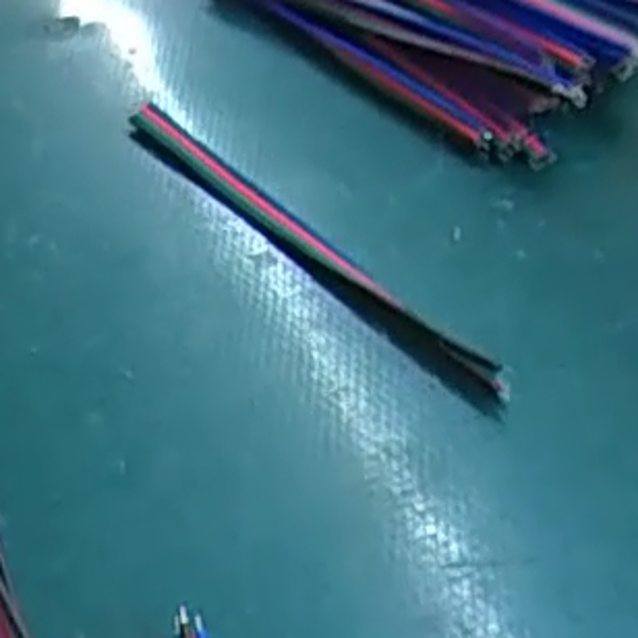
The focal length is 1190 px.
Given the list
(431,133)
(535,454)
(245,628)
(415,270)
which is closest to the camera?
(245,628)

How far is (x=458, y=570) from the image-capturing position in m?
0.174

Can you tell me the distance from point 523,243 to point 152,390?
0.074 meters

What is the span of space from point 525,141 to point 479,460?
0.074 meters

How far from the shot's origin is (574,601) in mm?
171

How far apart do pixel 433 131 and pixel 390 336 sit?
2.10 inches

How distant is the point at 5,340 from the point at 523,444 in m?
0.088

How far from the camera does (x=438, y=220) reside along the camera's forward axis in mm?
223

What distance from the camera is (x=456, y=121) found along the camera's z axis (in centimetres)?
23.7

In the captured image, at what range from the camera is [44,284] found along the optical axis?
0.211 meters

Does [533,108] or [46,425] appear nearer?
[46,425]

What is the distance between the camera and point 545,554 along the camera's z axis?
0.580 ft

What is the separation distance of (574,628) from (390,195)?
9.2 centimetres

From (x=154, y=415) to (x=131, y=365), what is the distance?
0.036ft

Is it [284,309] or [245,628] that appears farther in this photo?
[284,309]

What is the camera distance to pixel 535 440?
191mm

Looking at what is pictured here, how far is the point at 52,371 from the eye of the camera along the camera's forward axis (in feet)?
0.648

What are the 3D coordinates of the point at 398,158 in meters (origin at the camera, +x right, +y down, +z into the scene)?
(0.015, -0.031, 0.234)

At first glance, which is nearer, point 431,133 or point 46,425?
point 46,425

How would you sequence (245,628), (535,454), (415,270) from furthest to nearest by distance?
1. (415,270)
2. (535,454)
3. (245,628)

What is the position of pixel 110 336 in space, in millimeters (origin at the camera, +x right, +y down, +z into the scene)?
(-36, 3, 202)

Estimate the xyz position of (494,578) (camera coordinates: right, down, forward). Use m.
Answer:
(0.025, 0.038, 0.173)

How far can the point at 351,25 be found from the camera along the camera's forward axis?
0.252 metres
